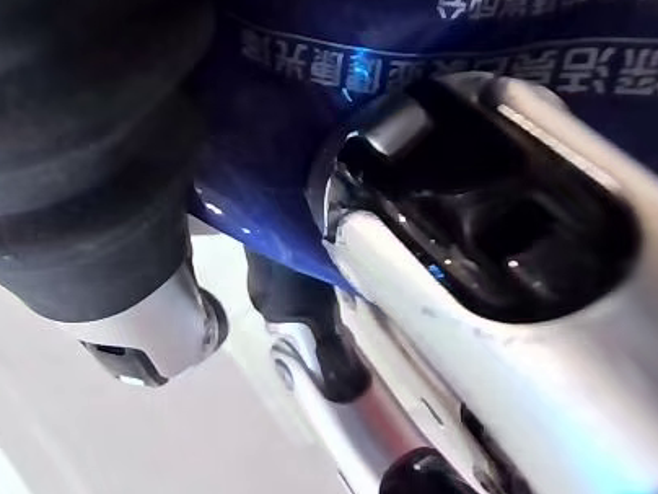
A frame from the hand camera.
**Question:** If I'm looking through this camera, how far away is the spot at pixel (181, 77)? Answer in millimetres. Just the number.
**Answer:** 75

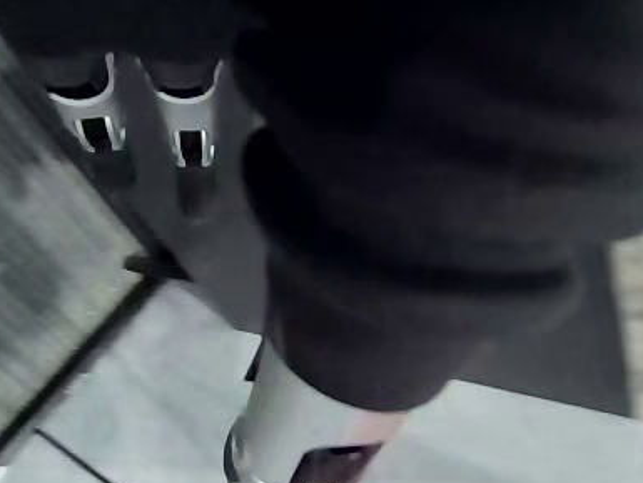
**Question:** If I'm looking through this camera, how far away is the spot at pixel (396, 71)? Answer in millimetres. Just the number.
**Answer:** 65

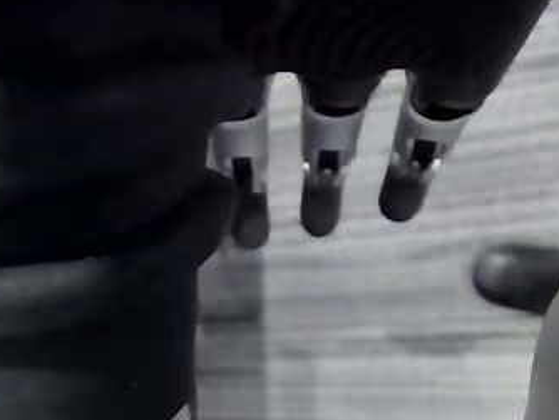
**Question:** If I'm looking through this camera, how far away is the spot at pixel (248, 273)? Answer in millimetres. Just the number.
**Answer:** 672

